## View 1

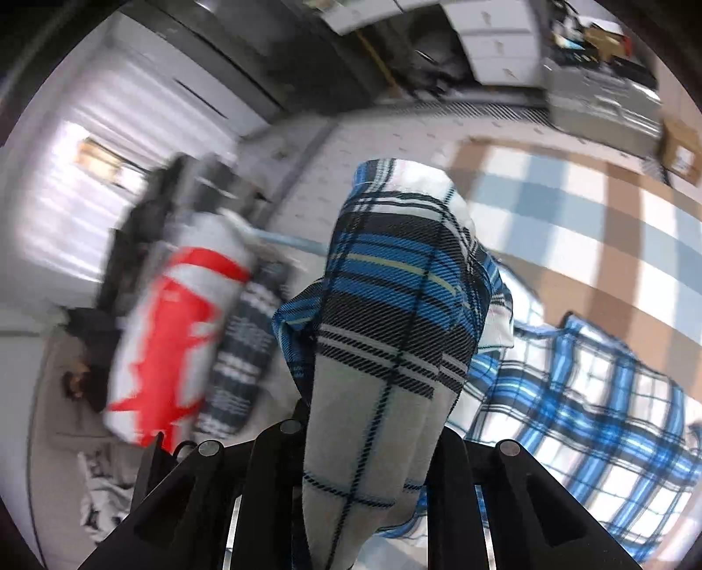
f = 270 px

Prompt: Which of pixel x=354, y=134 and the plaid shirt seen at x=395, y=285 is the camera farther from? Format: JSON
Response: {"answer": "pixel x=354, y=134"}

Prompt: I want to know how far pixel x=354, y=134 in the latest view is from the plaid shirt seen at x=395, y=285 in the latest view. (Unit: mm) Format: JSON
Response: {"answer_mm": 1550}

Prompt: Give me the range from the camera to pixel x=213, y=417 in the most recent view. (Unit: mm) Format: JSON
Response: {"answer_mm": 294}

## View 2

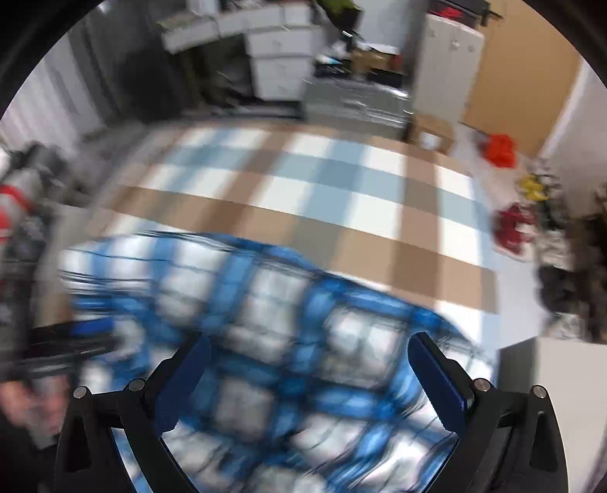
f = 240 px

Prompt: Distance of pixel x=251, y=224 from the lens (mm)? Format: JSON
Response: {"answer_mm": 279}

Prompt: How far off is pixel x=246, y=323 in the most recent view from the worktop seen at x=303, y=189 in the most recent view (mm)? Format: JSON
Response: {"answer_mm": 185}

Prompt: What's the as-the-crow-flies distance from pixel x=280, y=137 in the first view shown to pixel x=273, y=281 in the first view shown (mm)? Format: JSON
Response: {"answer_mm": 1906}

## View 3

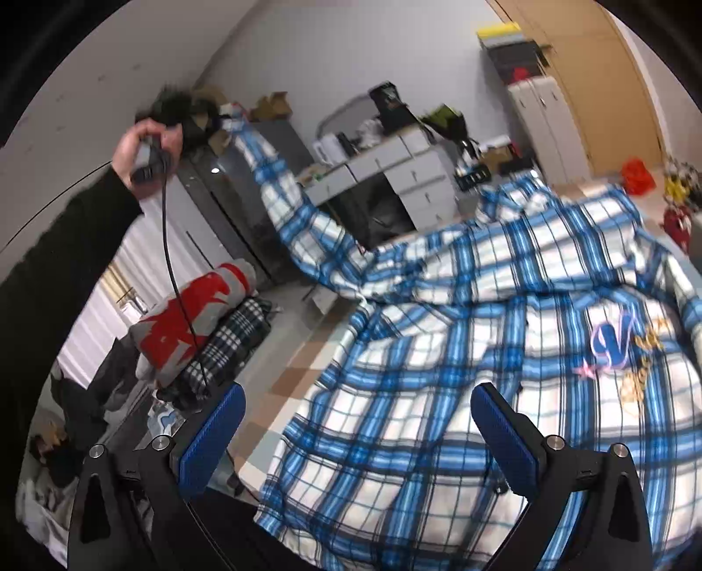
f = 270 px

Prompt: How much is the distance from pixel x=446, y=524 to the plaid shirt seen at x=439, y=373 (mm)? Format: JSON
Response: {"answer_mm": 155}

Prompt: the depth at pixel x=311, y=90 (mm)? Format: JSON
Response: {"answer_mm": 1483}

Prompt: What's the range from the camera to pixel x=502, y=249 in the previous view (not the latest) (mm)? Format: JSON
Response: {"answer_mm": 661}

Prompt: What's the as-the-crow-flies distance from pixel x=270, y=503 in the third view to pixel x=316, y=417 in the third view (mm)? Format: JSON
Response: {"answer_mm": 122}

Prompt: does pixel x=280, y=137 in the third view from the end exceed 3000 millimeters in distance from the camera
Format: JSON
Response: {"answer": false}

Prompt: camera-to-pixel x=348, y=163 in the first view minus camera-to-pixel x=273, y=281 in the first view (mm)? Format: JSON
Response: {"answer_mm": 886}

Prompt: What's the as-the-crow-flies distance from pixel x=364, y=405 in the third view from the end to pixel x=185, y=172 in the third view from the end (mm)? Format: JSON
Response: {"answer_mm": 1746}

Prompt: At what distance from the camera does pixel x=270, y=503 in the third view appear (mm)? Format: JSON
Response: {"answer_mm": 222}

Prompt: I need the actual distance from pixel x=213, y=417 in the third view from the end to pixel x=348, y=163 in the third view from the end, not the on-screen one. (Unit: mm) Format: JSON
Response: {"answer_mm": 1280}

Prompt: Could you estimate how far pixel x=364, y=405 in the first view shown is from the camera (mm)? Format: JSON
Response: {"answer_mm": 60}

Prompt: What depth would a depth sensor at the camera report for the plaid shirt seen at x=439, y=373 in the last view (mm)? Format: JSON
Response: {"answer_mm": 270}

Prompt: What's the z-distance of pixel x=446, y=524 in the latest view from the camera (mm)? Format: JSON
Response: {"answer_mm": 145}

